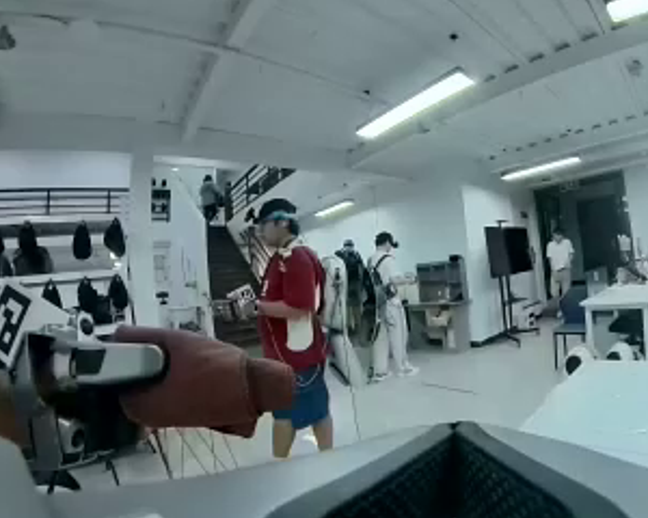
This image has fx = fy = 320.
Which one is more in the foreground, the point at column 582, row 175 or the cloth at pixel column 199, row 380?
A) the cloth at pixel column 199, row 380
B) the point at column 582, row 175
A
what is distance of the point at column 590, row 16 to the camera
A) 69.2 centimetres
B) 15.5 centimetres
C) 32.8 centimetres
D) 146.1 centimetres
D
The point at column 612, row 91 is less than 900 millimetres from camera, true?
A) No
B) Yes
A
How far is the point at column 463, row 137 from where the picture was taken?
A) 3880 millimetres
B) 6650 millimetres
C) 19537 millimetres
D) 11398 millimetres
A
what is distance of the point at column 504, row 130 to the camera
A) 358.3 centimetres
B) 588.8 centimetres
A
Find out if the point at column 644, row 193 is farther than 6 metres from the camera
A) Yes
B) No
B
